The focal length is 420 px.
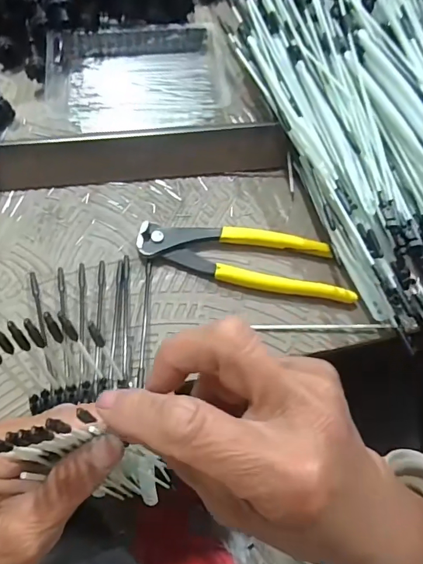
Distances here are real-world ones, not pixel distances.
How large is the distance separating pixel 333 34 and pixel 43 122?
262 millimetres

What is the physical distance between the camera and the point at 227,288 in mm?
327

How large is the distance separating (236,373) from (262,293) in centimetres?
18.6

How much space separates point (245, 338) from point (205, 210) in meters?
0.22

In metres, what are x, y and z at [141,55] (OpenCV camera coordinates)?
(-0.066, -0.216, 0.403)

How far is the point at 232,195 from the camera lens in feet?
1.17

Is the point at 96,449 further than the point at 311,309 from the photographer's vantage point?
No

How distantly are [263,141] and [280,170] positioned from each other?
0.099 ft

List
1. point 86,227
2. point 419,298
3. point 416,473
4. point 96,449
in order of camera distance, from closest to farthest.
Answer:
1. point 96,449
2. point 416,473
3. point 419,298
4. point 86,227

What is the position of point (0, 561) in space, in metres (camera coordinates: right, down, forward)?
(-0.094, 0.125, 0.190)

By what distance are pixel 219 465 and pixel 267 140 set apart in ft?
0.93

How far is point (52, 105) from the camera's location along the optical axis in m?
0.38

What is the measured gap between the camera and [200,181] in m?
0.36

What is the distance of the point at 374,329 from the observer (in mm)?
323

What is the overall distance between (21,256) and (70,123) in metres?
0.13

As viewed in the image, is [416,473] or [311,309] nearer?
[416,473]

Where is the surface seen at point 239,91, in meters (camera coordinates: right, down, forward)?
(0.027, -0.178, 0.397)

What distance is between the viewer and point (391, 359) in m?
0.49

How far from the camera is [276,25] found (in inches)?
14.92

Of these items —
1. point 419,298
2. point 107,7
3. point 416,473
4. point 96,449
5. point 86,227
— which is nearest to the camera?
point 96,449

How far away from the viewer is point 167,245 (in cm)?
32.6

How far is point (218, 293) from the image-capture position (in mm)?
325

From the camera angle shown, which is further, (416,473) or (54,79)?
(54,79)
